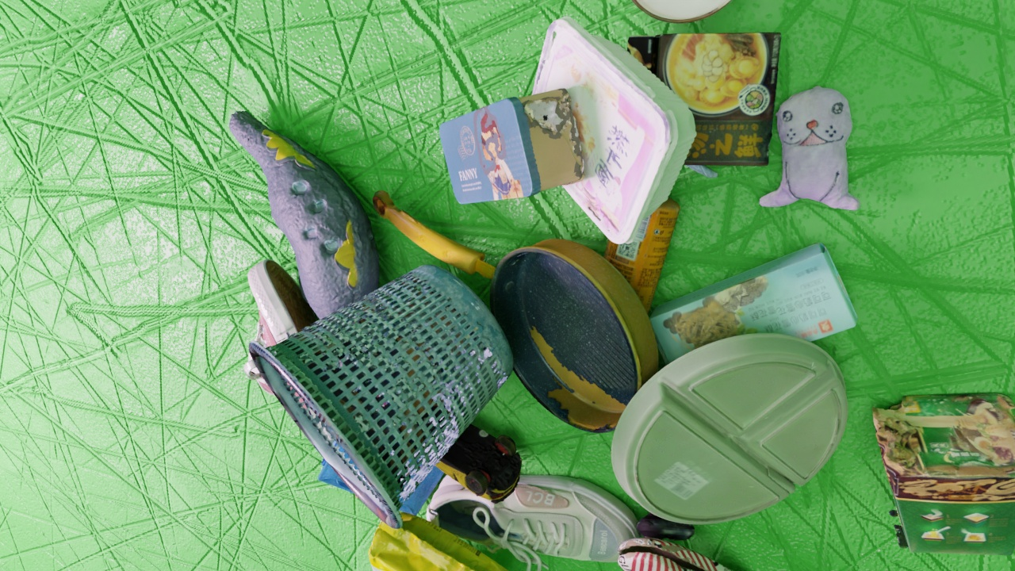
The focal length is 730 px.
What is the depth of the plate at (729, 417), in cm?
67.5
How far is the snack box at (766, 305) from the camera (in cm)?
69.0
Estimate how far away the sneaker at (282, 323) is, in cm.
86.3
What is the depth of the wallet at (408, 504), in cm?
85.7
